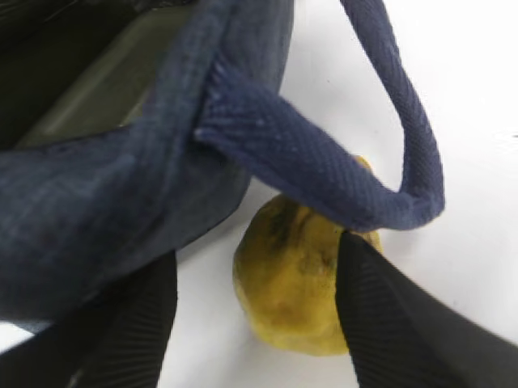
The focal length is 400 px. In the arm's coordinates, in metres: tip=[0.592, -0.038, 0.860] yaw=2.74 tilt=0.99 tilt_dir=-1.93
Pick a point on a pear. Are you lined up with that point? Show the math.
Pear: at (295, 279)
Where the gripper would land if lowered vertically: (261, 300)
Error right in the picture ≈ 0.013 m
Error up in the picture ≈ 0.005 m
Picture right, in the arm's axes = (cos(yaw), sin(yaw)) = (cos(2.74), sin(2.74)) = (-0.920, 0.391)
Picture up, in the arm's axes = (-sin(yaw), cos(yaw)) = (-0.391, -0.920)
Move = error right × picture right + error up × picture up = 0.013 × (-0.920, 0.391) + 0.005 × (-0.391, -0.920) = (-0.014, 0.000) m
Target = tip + move = (0.592, -0.038) + (-0.014, 0.000) = (0.578, -0.038) m
Distance to move = √((-0.014)² + 0.000²) = 0.014 m
Lined up (within 0.02 m)? 0.014 < 0.02, so yes
